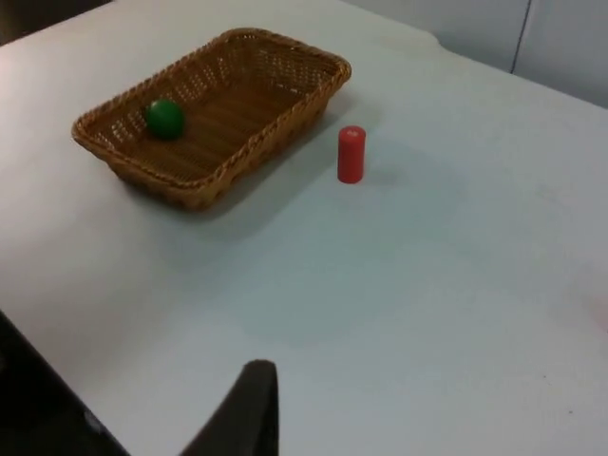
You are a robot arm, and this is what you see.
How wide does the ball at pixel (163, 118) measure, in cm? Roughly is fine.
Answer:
roughly 4 centimeters
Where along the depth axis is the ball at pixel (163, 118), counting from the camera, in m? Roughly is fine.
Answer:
roughly 0.68 meters
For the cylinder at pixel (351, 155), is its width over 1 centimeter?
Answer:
yep
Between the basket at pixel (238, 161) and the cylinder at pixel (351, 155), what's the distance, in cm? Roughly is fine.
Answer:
roughly 12 centimeters
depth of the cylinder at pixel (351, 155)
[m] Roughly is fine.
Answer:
roughly 0.62 meters
